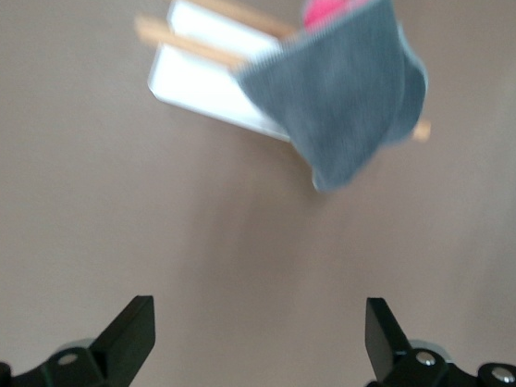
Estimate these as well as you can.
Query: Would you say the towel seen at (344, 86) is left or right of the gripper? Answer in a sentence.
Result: Relative to my fingers, the towel seen at (344, 86) is on my right.
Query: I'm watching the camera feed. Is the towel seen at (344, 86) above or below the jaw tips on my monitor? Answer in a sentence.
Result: The towel seen at (344, 86) appears above the jaw tips in the camera image.
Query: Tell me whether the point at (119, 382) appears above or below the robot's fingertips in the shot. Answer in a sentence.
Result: The point at (119, 382) appears below the robot's fingertips in the shot.
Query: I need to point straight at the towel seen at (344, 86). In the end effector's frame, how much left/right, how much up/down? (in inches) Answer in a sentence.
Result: The in-plane displacement from the gripper axis to the towel seen at (344, 86) amounts to 2.1 in right and 4.4 in up.
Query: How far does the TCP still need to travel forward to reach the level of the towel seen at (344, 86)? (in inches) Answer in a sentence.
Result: The towel seen at (344, 86) lies ahead of the gripper tips, along the gripper axis, by 4.0 in.
